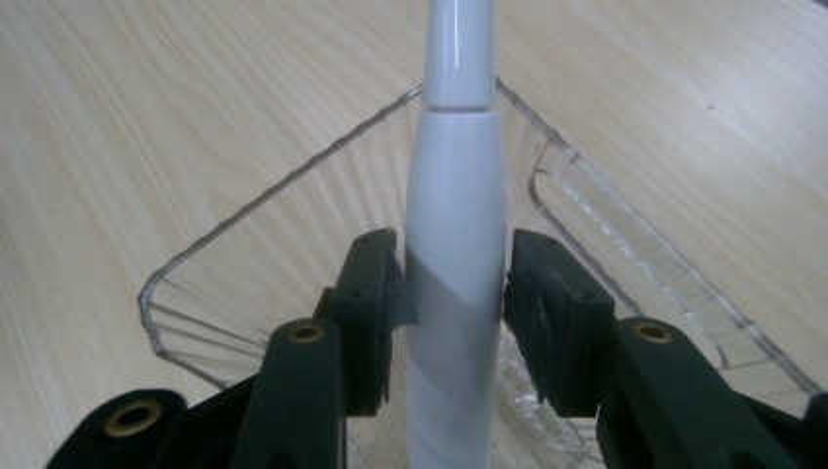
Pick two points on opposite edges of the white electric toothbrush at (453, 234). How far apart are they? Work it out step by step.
True size ≈ 2.0 cm
Edges: (407, 234), (504, 234)
Size in pixels = 504 − 407 = 97 px
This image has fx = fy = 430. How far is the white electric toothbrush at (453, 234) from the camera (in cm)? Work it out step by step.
Depth = focal length × true size / size in pixels = 430 × 2.0 / 97 = 8.9 cm
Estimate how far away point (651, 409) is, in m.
0.054
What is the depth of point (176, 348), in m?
0.188
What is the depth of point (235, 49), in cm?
25.6
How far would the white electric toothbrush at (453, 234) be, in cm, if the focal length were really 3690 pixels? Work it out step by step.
Depth = focal length × true size / size in pixels = 3690 × 2.0 / 97 = 76.1 cm
